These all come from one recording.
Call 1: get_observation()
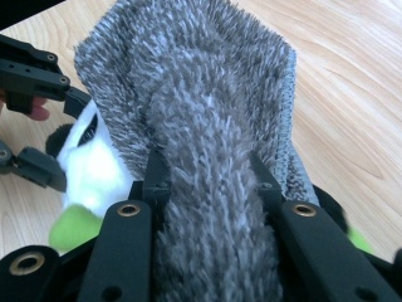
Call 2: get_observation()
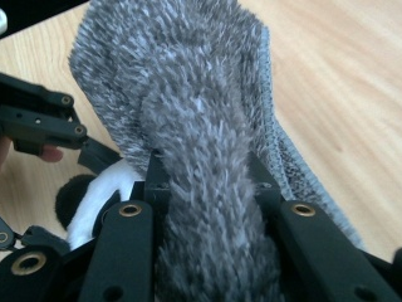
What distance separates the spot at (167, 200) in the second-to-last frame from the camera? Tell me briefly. The depth is 8.0 cm.
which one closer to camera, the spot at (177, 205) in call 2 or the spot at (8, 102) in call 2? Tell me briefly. The spot at (177, 205) in call 2 is nearer.
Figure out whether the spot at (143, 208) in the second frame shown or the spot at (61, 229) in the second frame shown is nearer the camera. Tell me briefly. The nearer one is the spot at (143, 208) in the second frame shown.
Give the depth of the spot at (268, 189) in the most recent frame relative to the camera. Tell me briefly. Roughly 8.1 cm from the viewpoint.
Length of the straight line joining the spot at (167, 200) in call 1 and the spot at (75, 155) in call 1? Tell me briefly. I'd say 9.5 cm.
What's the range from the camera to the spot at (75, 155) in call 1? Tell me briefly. Somewhere near 15.1 cm.
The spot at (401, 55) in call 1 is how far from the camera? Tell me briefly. Close to 27.7 cm.
